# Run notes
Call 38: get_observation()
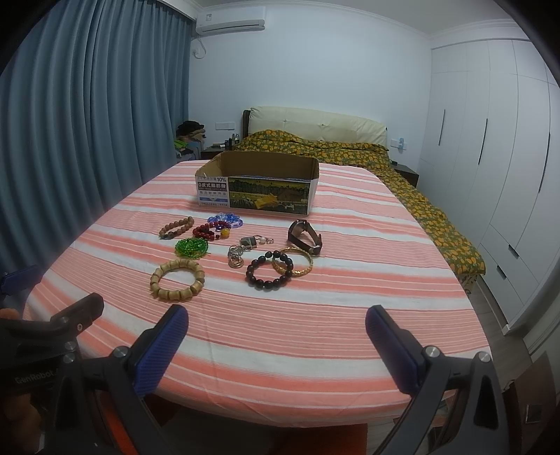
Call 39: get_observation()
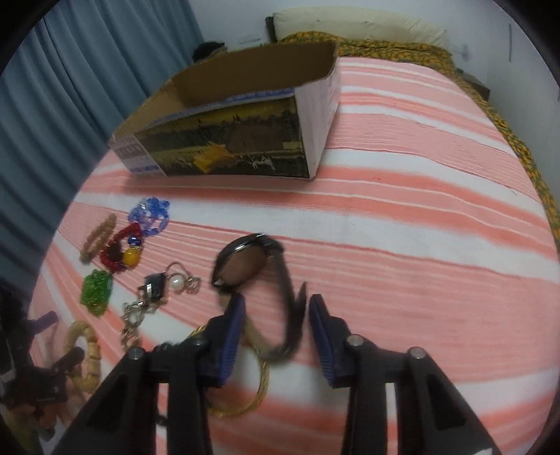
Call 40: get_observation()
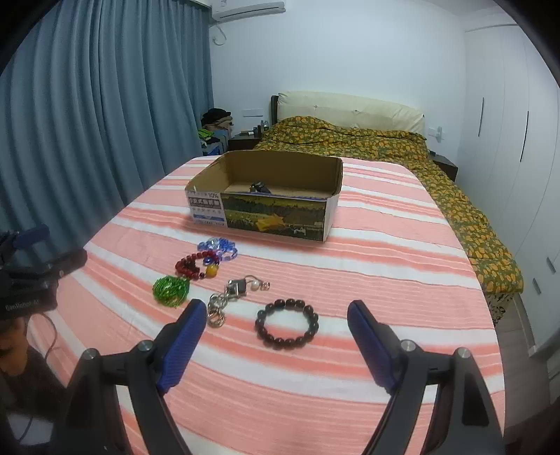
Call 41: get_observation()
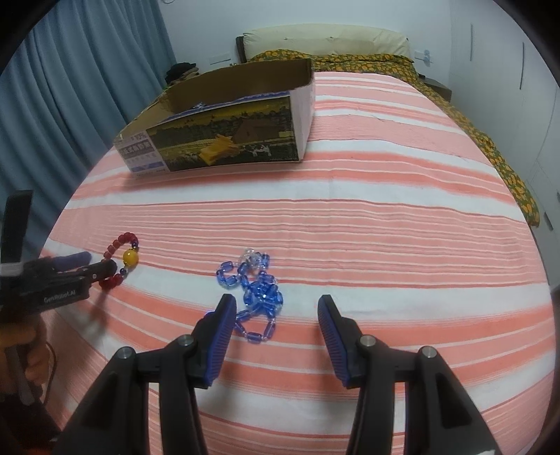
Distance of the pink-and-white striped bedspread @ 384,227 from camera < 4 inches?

no

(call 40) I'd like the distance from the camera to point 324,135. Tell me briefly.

72.9 inches, roughly.

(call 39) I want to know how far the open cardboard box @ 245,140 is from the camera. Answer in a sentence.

It's roughly 6.4 inches from the lens.

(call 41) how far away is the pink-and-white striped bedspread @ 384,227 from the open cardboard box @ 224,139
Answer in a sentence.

They're about 7.5 inches apart.

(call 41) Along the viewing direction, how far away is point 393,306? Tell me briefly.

5.1 inches.

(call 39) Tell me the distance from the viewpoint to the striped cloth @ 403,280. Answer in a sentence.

The camera is 4.8 inches from the striped cloth @ 403,280.

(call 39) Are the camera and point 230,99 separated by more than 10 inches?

no

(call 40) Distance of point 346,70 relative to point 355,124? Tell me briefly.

Looks like 26.5 inches.

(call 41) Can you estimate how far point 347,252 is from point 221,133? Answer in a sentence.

They're about 7.1 inches apart.

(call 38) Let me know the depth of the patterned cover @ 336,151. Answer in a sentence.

The depth is 82.8 inches.

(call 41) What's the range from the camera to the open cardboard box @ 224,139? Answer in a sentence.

I'd estimate 8.6 inches.

